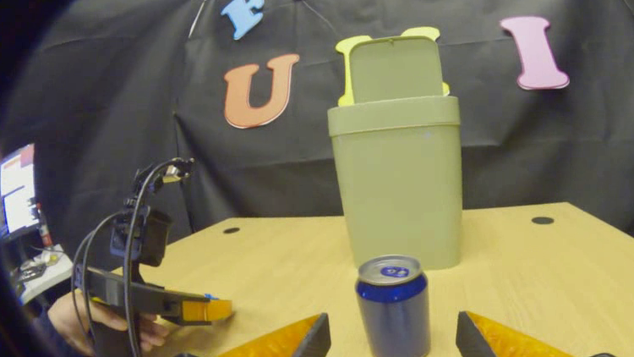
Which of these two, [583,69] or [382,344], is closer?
[382,344]

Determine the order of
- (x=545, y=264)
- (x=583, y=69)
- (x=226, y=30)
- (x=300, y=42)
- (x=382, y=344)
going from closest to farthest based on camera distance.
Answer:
(x=382, y=344) < (x=545, y=264) < (x=583, y=69) < (x=300, y=42) < (x=226, y=30)

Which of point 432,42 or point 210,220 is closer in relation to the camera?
point 432,42

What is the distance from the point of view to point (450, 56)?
0.69m

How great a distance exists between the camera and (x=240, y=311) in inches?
13.66

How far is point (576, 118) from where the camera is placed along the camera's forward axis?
48.2 centimetres

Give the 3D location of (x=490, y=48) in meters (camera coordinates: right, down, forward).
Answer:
(0.479, -0.471, 0.606)

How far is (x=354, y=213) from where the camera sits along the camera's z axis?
419mm

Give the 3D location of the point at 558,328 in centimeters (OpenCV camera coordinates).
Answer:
(24.1, 18.4, 15.5)

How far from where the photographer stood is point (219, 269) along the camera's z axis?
0.52 metres

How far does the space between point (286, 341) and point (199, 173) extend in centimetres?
109.4

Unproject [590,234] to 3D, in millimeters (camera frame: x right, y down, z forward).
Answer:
(524, 118, 312)

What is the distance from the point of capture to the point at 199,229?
1103mm

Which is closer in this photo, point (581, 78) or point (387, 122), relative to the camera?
point (387, 122)

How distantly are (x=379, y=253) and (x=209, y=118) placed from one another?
3.048 ft

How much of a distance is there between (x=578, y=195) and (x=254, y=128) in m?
1.11

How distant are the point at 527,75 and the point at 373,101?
478 mm

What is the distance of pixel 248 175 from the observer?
0.99 m

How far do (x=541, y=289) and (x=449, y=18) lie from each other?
0.91 meters

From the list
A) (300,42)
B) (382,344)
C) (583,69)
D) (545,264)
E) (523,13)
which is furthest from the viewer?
(300,42)

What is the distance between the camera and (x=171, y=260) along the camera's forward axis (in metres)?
0.61

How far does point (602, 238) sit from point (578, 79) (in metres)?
0.55

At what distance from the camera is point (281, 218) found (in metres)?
0.91
